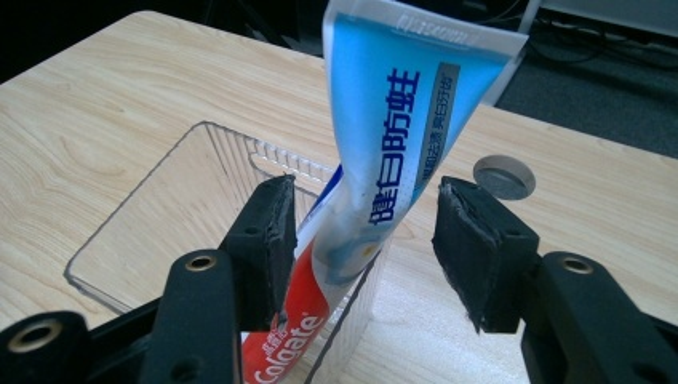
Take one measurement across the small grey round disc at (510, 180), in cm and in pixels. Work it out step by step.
Physical size ≈ 4.9 cm
Endpoints: (481, 158), (528, 194)
Size in pixels = √((528 − 481)² + (194 − 158)²) = 59 px
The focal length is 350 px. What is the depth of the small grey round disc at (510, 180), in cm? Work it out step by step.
Depth = focal length × physical size / size in pixels = 350 × 4.9 / 59 = 29.1 cm
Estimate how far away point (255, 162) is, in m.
0.18
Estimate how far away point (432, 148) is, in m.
0.10
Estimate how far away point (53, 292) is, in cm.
24.7
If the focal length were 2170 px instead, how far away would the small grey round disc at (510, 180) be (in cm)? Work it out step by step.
Depth = focal length × physical size / size in pixels = 2170 × 4.9 / 59 = 180.2 cm
